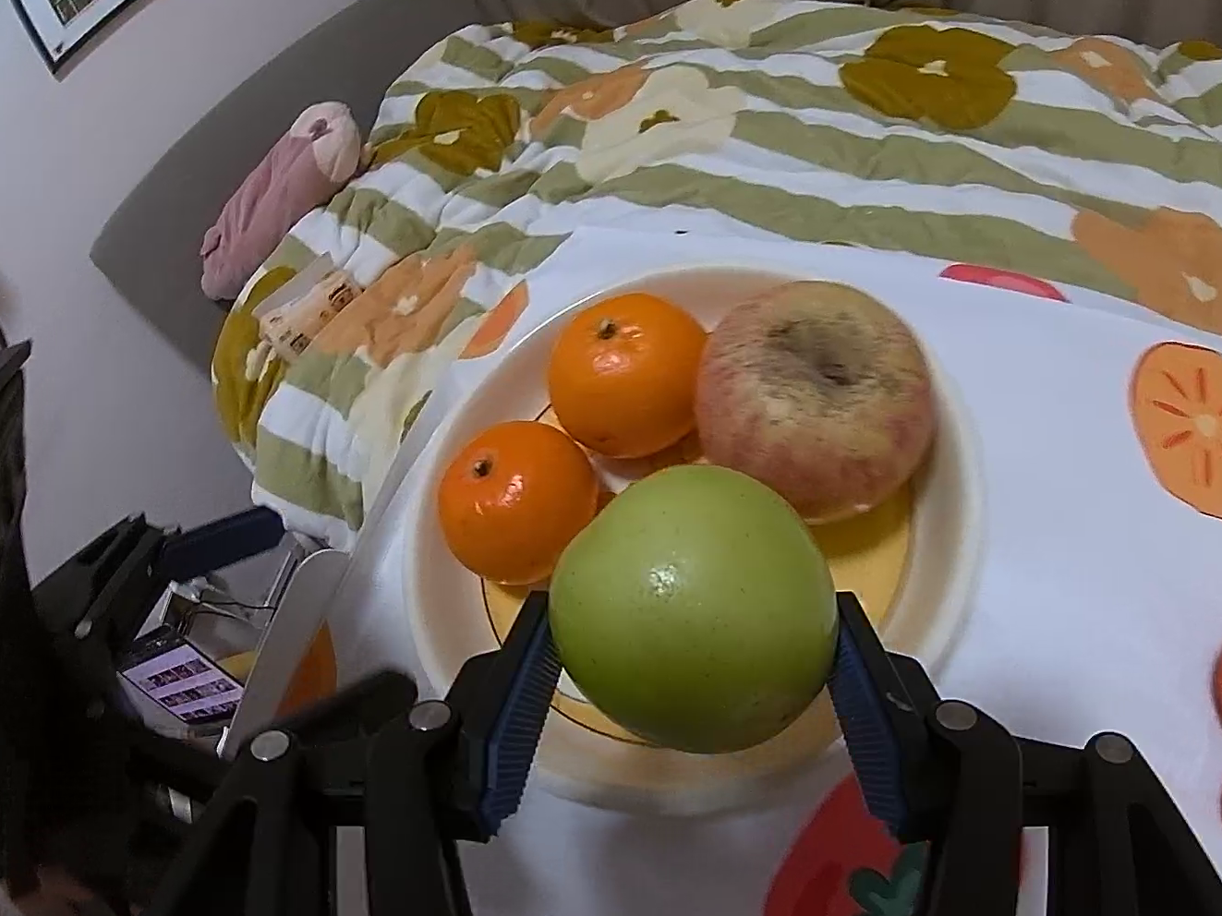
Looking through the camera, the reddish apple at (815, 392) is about 13.9 centimeters away.
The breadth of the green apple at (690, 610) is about 5.3 centimeters.
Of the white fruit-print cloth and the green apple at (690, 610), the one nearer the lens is the green apple.
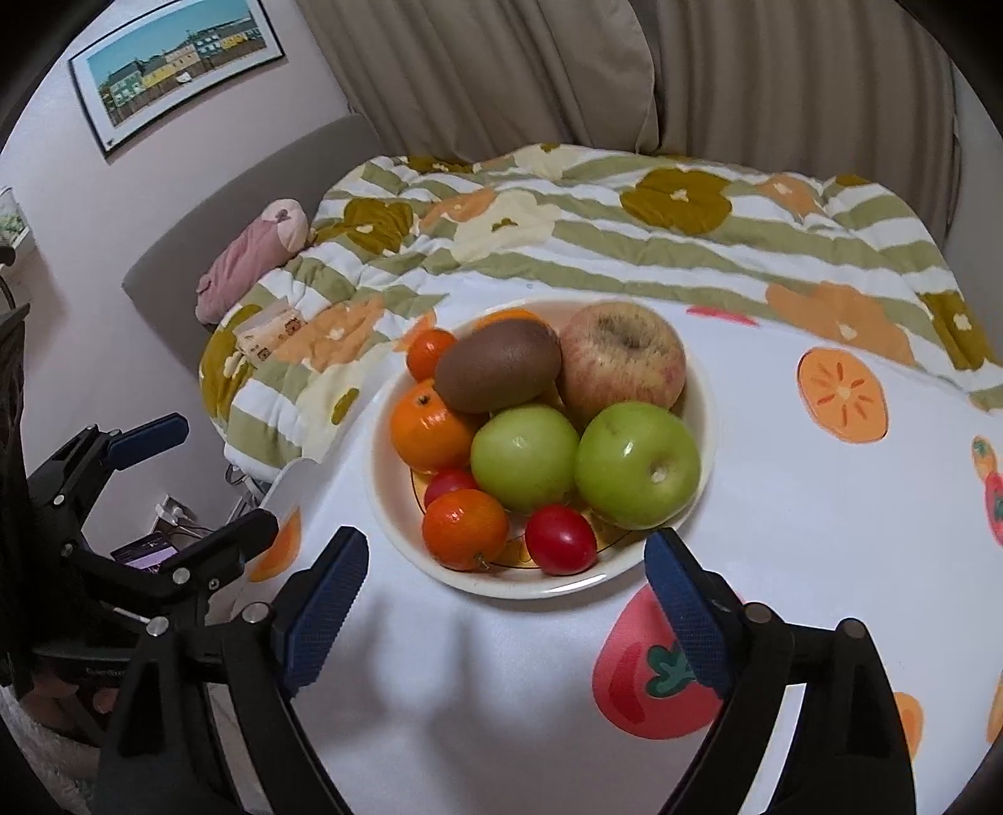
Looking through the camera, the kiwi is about 17.1 centimeters away.
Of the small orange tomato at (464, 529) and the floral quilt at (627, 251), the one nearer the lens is the small orange tomato.
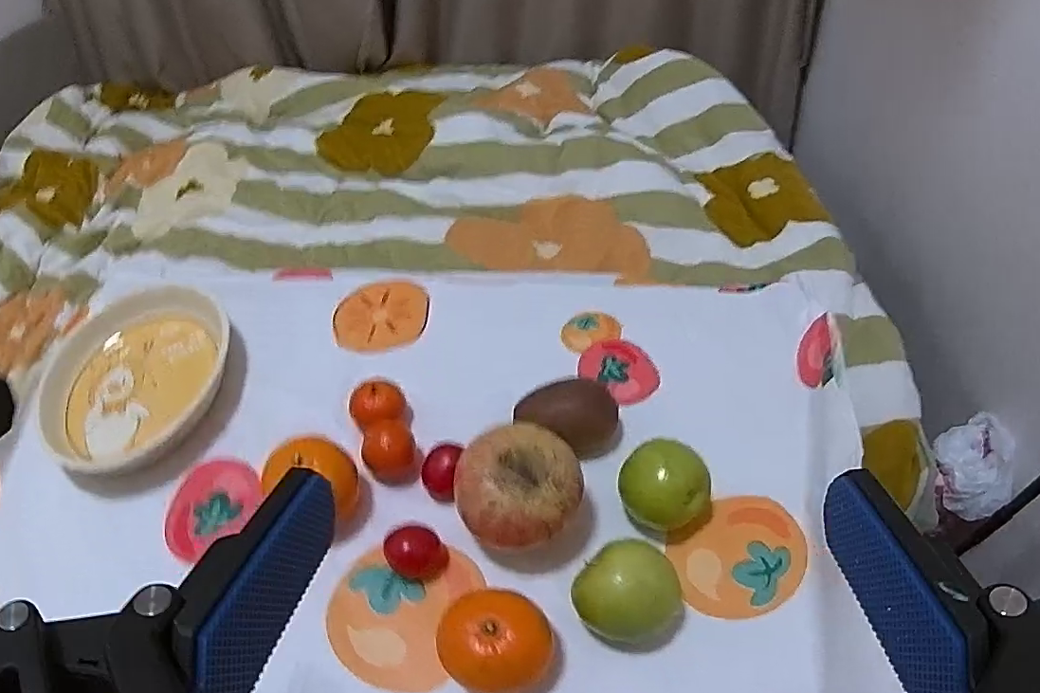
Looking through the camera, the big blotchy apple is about 28.9 centimeters away.
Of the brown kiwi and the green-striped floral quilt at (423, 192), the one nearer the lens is the brown kiwi.
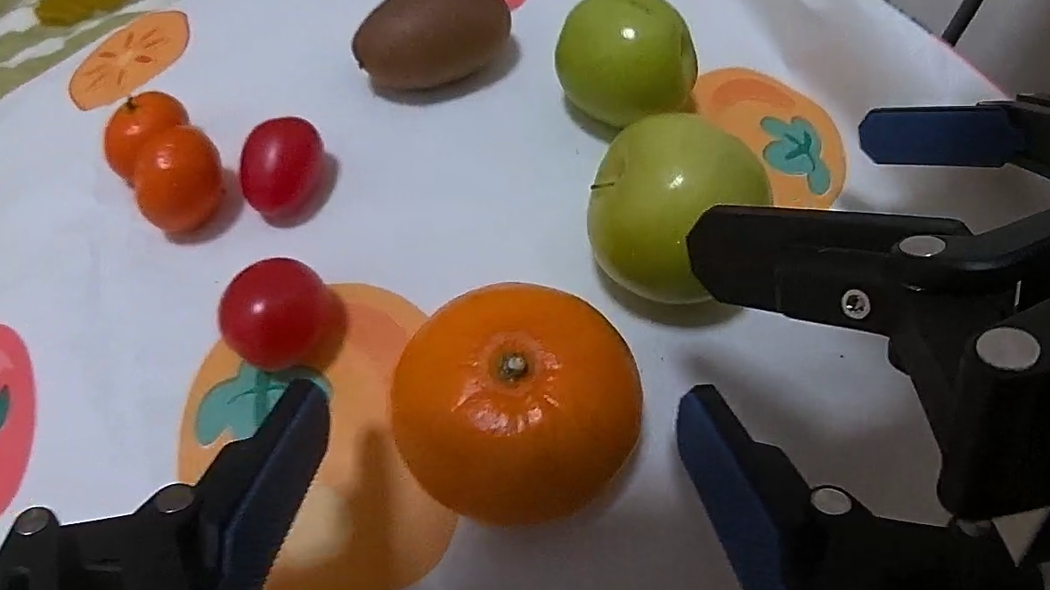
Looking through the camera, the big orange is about 10.5 centimeters away.
